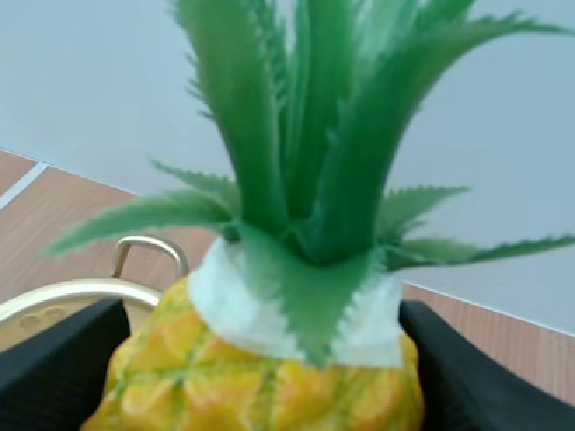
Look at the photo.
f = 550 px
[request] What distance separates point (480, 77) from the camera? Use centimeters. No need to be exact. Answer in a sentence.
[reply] Relative to the camera, point (480, 77) sits at a depth of 28 centimeters.
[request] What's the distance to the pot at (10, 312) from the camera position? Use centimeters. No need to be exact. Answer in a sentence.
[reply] The estimated depth of the pot at (10, 312) from the camera is 35 centimeters.
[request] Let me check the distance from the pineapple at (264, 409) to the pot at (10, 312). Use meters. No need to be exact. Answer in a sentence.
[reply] Taking depth into account, the pineapple at (264, 409) and the pot at (10, 312) are 0.31 meters apart.
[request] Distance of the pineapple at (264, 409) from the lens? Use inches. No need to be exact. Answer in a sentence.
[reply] The pineapple at (264, 409) appears at a camera distance of 3 inches.
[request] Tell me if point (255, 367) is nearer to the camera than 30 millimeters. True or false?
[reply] False.
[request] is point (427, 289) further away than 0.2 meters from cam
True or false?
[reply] True.
